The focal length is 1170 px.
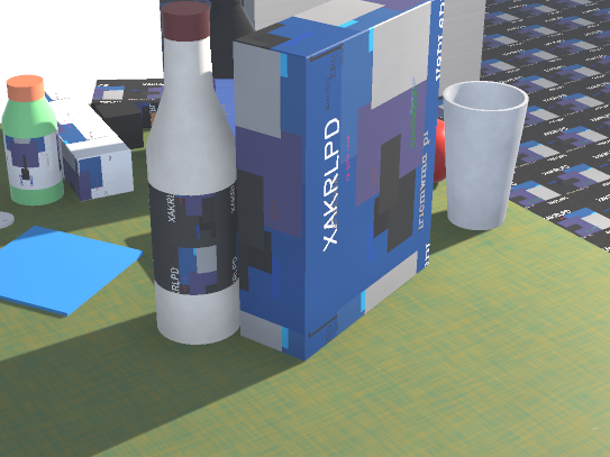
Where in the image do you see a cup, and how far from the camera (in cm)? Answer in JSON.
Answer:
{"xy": [481, 149], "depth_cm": 93.2}

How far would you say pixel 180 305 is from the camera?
0.805 metres

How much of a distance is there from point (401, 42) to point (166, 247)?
209 millimetres

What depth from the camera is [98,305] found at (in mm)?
864

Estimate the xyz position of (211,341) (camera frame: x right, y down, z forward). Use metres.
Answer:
(-0.065, 0.079, 0.819)

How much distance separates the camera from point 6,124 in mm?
982

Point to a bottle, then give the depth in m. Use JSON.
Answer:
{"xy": [192, 189], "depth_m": 0.763}

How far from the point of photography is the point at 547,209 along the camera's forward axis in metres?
2.923

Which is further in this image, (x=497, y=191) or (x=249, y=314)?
(x=497, y=191)

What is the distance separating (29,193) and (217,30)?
212 mm

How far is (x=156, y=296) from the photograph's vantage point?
2.695 ft

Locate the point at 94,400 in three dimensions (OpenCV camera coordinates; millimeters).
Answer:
(-135, 111, 759)

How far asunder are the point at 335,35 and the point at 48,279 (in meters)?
0.308

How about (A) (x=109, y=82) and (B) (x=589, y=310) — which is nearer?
(B) (x=589, y=310)

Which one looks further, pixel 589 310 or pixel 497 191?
pixel 497 191

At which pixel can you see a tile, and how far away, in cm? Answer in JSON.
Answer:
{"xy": [48, 270], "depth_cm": 90.5}

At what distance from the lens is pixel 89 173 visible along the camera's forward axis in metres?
1.009

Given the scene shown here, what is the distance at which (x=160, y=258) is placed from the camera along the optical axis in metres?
0.798

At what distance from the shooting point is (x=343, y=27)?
2.466 ft

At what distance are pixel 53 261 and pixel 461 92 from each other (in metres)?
0.357
